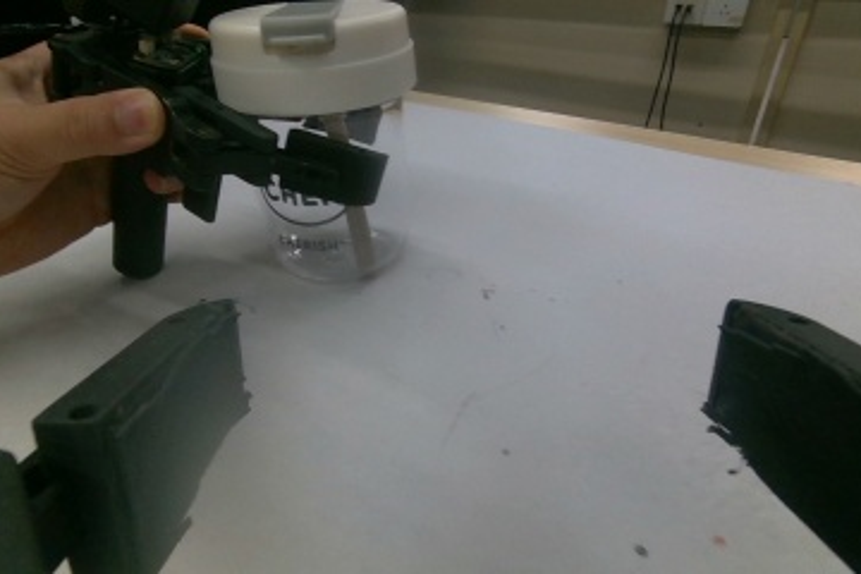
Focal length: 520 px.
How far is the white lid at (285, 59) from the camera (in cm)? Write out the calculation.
Physical size: about 7.5 cm
Edge pixels: (213, 64), (411, 53)
Size in the image = sqrt((411 - 213)^2 + (64 - 53)^2) = 198 px
Depth = focal length * physical size / size in the image = 520 * 7.5 / 198 = 19.7 cm
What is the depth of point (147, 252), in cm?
25.3
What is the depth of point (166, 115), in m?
0.175
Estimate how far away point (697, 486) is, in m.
0.155
